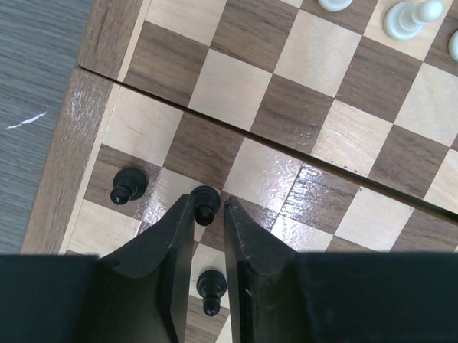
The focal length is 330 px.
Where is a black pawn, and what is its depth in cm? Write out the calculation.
Location: (130, 180)
Edges: (112, 183), (145, 190)
Span in pixels = √((145 - 112)² + (190 - 183)²) = 34 px
Real span ≈ 1.5 cm
Distance = focal length × real span / span in pixels = 330 × 1.5 / 34 = 14.6 cm
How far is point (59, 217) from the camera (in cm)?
16.5
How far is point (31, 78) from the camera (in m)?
0.176
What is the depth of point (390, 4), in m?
0.143
